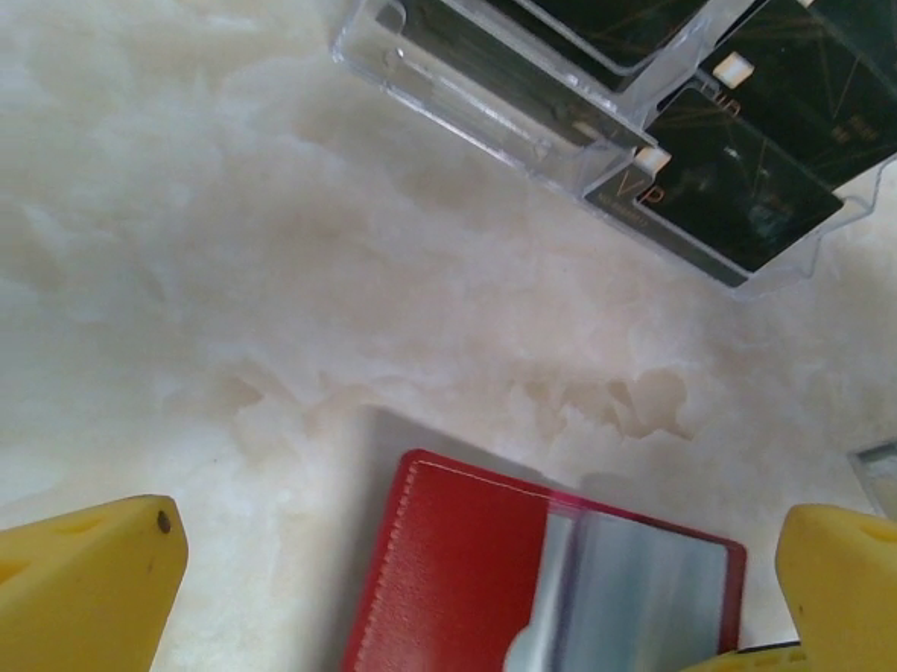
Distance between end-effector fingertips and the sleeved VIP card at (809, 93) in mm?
194 millimeters
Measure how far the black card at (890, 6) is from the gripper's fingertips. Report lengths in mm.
213 millimeters
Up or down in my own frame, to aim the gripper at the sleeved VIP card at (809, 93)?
up
